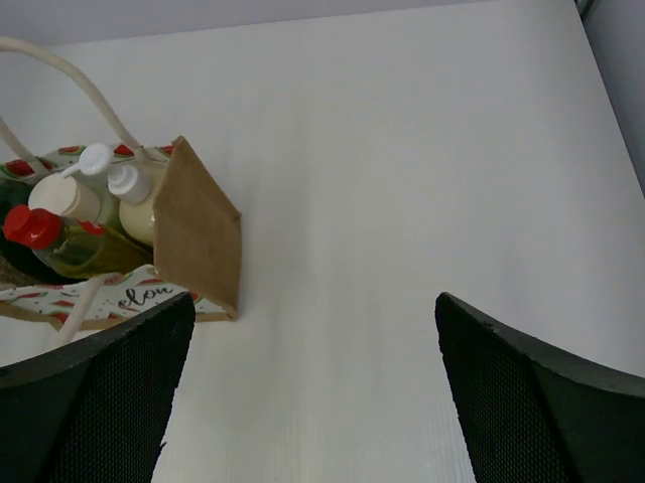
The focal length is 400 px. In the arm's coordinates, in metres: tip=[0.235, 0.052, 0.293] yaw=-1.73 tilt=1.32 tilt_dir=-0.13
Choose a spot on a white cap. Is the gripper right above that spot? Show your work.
White cap: pixel (63, 196)
Going straight down, the gripper lands at: (351, 383)
Offset right in the picture: about -0.241 m
Offset up in the picture: about 0.142 m
Picture right, in the arm's axes = (cos(yaw), sin(yaw)) = (cos(-1.73), sin(-1.73)) = (-0.159, -0.987)
Picture up, in the arm's axes = (-sin(yaw), cos(yaw)) = (0.987, -0.159)
Move = offset right * picture right + offset up * picture up = -0.241 * (-0.159, -0.987) + 0.142 * (0.987, -0.159) = (0.178, 0.215) m
Target = tip + move = (0.235, 0.052) + (0.178, 0.215) = (0.413, 0.267) m
Length of the move = sqrt(0.178^2 + 0.215^2) = 0.279 m
Lined up (within 0.02 m)? 0.279 >= 0.02, so no
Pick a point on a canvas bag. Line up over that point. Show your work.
Canvas bag: pixel (198, 231)
Going straight down, the gripper lands at: (351, 383)
Offset right in the picture: about -0.138 m
Offset up in the picture: about 0.131 m
Picture right, in the arm's axes = (cos(yaw), sin(yaw)) = (cos(-1.73), sin(-1.73)) = (-0.159, -0.987)
Picture up, in the arm's axes = (-sin(yaw), cos(yaw)) = (0.987, -0.159)
Move = offset right * picture right + offset up * picture up = -0.138 * (-0.159, -0.987) + 0.131 * (0.987, -0.159) = (0.151, 0.115) m
Target = tip + move = (0.235, 0.052) + (0.151, 0.115) = (0.386, 0.167) m
Length of the move = sqrt(0.151^2 + 0.115^2) = 0.190 m
Lined up to begin with (within 0.02 m)? 0.190 >= 0.02, so no
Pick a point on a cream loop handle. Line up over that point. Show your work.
Cream loop handle: pixel (122, 135)
Going straight down, the gripper lands at: (351, 383)
Offset right in the picture: about -0.183 m
Offset up in the picture: about 0.187 m
Picture right, in the arm's axes = (cos(yaw), sin(yaw)) = (cos(-1.73), sin(-1.73)) = (-0.159, -0.987)
Picture up, in the arm's axes = (-sin(yaw), cos(yaw)) = (0.987, -0.159)
Move = offset right * picture right + offset up * picture up = -0.183 * (-0.159, -0.987) + 0.187 * (0.987, -0.159) = (0.214, 0.151) m
Target = tip + move = (0.235, 0.052) + (0.214, 0.151) = (0.449, 0.203) m
Length of the move = sqrt(0.214^2 + 0.151^2) = 0.262 m
Lined up to begin with (within 0.02 m)? 0.262 >= 0.02, so no
